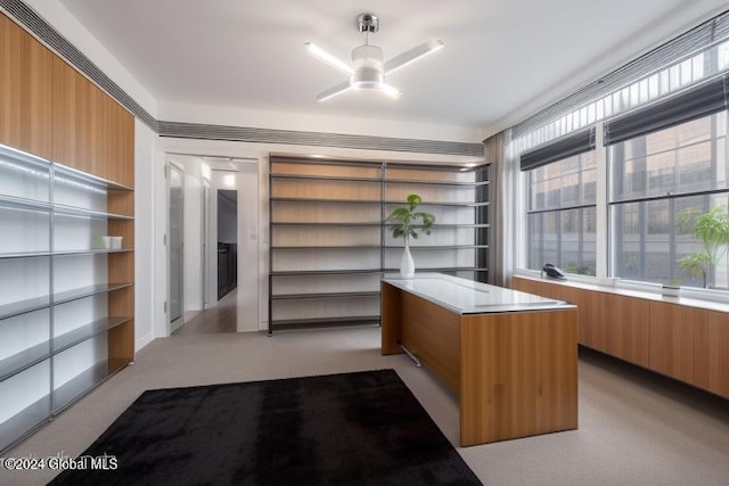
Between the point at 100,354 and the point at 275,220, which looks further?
the point at 275,220

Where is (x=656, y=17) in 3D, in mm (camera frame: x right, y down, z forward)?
(2272, -1753, 2383)

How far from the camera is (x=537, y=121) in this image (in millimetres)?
3877

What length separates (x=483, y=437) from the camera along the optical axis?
1765 millimetres

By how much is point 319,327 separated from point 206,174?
363cm

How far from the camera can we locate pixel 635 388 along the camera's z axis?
8.05 ft

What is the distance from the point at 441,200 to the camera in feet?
15.6

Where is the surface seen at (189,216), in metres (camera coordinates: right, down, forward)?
(-2.87, -0.43, 5.04)

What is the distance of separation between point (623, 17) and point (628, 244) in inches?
78.1

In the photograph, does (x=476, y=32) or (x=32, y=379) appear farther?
(x=476, y=32)

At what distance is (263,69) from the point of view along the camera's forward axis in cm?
311

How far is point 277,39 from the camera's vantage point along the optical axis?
2611 mm

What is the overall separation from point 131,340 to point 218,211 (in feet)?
12.9

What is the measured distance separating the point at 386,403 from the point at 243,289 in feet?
8.98

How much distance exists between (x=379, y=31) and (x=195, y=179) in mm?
3979

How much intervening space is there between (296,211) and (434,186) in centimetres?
212

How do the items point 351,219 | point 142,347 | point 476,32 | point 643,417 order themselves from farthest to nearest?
1. point 351,219
2. point 142,347
3. point 476,32
4. point 643,417

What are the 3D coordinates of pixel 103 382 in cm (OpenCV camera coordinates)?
(-215, 115, 253)

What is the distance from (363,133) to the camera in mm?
4453

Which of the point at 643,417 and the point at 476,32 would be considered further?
the point at 476,32

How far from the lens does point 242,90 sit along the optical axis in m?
3.55

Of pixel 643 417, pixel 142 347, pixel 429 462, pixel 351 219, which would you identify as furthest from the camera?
pixel 351 219

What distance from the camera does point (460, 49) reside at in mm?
2770
